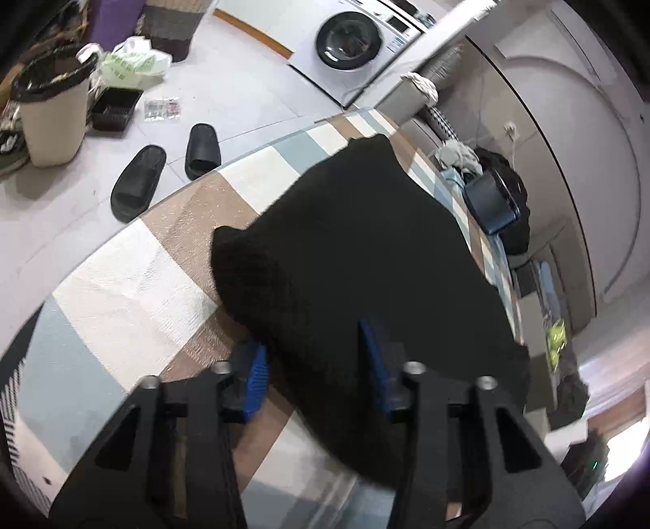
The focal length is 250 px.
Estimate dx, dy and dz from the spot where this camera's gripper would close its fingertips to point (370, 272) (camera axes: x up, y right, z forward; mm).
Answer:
(25, 42, 61)

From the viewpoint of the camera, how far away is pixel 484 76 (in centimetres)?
161.9

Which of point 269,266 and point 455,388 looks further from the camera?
point 269,266

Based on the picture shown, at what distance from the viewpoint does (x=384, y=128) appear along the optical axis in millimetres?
491

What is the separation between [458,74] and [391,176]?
8.216 feet

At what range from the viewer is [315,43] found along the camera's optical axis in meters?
1.574

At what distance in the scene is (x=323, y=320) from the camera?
5.41 inches

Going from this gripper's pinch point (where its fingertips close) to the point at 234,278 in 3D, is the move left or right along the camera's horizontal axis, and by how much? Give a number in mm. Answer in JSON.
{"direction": "left", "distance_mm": 42}

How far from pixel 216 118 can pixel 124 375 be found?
123.5cm

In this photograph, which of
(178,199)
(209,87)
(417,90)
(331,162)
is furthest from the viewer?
(417,90)

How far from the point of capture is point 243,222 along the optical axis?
0.180m

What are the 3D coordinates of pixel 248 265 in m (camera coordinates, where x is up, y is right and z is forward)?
(-0.003, -0.034, 0.120)

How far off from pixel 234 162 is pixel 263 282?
13.2cm

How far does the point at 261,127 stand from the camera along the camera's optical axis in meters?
1.164

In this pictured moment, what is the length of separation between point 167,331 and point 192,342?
1.6 centimetres

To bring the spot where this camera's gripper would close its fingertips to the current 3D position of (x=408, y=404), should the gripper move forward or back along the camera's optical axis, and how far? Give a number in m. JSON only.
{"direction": "back", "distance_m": 0.066}

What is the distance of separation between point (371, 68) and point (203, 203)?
6.916 ft

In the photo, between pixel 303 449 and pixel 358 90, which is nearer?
pixel 303 449

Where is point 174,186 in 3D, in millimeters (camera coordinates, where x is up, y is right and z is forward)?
(246, -489, 732)

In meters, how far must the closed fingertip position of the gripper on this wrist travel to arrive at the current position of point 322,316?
0.010

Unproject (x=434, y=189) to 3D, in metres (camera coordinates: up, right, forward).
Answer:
(0.142, 0.240, 0.456)

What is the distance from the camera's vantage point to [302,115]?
1476 millimetres

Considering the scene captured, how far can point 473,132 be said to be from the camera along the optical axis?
6.617 ft

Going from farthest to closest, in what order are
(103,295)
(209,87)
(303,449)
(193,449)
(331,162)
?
(209,87), (331,162), (303,449), (103,295), (193,449)

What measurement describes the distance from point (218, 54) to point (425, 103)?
158.3 cm

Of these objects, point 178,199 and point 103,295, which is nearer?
point 103,295

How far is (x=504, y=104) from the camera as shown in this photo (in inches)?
67.07
